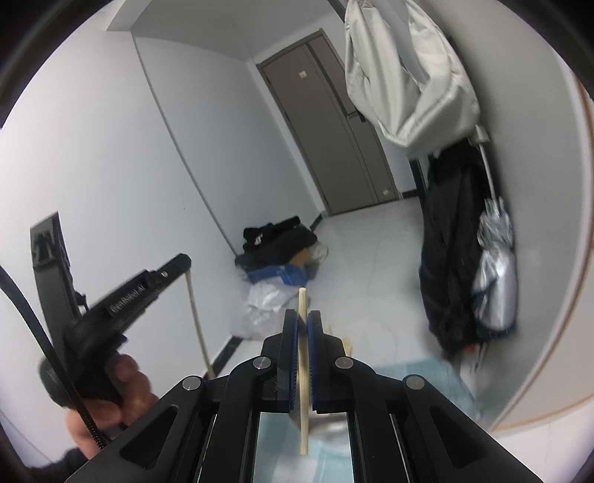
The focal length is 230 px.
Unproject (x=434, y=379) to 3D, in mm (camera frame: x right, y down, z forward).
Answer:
(229, 211, 312)

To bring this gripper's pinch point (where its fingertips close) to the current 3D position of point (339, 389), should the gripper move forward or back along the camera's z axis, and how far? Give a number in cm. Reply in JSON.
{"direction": "back", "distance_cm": 6.1}

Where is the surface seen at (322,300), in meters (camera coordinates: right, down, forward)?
(0.116, 0.254, 1.369)

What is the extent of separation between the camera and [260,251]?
1317 mm

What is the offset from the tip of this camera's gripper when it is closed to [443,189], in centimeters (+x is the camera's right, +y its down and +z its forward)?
(22.1, -14.7, 17.1)

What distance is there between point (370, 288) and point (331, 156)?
160.1 centimetres

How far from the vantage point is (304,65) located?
172.2 cm

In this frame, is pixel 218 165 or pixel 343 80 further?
pixel 343 80

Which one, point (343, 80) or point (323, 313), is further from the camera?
point (343, 80)

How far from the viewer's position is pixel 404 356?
79.8 centimetres

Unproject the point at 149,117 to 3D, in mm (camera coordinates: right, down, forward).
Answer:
(-928, -848, 939)

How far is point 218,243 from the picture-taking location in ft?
4.384

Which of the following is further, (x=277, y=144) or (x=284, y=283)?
(x=277, y=144)

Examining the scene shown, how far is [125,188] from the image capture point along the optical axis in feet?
2.766

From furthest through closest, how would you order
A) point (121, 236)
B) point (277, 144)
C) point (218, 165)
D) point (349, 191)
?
point (349, 191) → point (277, 144) → point (218, 165) → point (121, 236)

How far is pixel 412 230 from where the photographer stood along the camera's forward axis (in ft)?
5.239

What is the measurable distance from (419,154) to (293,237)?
123.0 cm

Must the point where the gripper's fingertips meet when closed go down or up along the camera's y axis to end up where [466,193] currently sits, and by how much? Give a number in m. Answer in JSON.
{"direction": "up", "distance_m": 0.137}

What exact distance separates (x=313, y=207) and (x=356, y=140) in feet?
2.951

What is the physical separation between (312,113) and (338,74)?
524mm

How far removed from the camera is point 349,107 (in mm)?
1866

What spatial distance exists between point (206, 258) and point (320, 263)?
87.7 cm

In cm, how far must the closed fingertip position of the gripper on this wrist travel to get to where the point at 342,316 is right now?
110.0

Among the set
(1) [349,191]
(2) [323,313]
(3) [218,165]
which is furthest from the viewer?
(1) [349,191]

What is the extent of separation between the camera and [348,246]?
5.975 ft

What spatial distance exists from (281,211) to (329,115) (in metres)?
1.137

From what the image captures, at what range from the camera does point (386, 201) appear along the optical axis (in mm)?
2323
